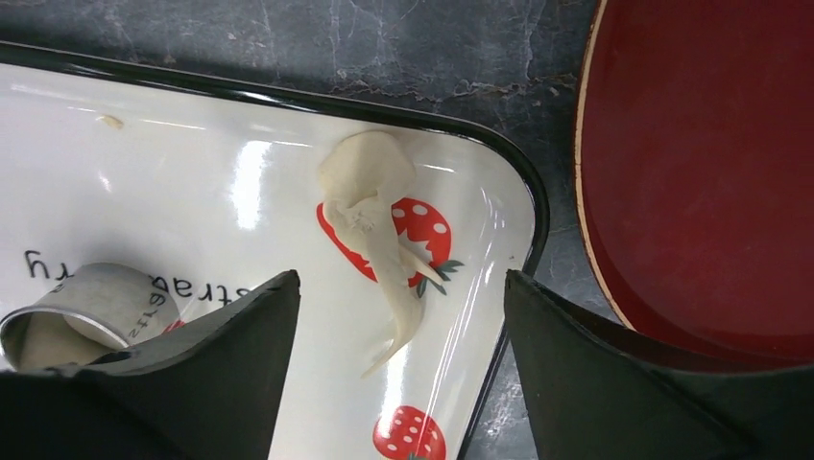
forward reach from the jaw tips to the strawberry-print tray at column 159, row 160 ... 5 cm
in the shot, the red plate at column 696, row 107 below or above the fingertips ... Above
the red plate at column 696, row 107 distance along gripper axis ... 5 cm
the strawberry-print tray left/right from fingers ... 10 cm to the left
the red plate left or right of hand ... Right
